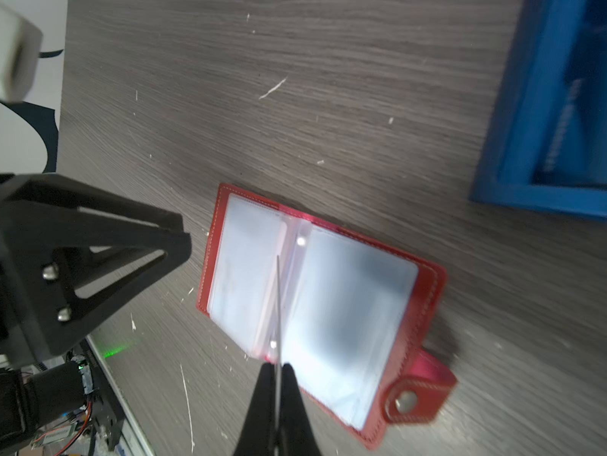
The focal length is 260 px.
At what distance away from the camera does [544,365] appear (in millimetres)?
111

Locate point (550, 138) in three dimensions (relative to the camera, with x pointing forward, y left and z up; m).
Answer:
(0.096, -0.085, 0.029)

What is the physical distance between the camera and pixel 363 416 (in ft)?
0.451

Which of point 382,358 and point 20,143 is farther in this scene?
point 20,143

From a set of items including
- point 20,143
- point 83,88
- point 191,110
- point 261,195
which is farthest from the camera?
point 20,143

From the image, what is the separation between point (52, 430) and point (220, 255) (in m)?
0.423

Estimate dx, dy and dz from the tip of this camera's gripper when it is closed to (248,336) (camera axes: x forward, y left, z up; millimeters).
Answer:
(85, 31, -21)

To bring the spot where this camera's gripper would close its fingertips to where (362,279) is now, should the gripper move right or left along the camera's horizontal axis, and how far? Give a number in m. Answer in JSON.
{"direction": "right", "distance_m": 0.040}

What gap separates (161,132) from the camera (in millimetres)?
241

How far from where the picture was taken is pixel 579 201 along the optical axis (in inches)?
3.27

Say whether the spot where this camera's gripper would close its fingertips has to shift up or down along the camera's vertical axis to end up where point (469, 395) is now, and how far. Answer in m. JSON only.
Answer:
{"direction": "down", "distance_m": 0.021}

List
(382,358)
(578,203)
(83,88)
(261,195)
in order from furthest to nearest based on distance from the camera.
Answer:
(83,88) → (261,195) → (382,358) → (578,203)

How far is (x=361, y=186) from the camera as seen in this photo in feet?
0.471

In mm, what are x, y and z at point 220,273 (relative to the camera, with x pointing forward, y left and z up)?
(193, 65, -33)

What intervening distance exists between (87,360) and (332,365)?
409 millimetres

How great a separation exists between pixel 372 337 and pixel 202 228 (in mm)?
157

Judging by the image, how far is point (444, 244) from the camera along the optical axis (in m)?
0.126

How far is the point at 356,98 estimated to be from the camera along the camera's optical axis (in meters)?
0.142

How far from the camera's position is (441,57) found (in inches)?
4.83

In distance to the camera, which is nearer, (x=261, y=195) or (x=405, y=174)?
(x=405, y=174)

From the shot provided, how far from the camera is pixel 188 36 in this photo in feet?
0.697

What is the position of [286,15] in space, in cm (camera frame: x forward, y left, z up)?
(16.2, 1.1, 12.6)

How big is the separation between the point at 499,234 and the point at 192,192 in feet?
0.699

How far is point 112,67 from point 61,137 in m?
0.234

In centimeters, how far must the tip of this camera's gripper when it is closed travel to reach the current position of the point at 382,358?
6.2

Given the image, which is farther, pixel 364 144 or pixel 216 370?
pixel 216 370

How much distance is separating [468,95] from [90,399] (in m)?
0.527
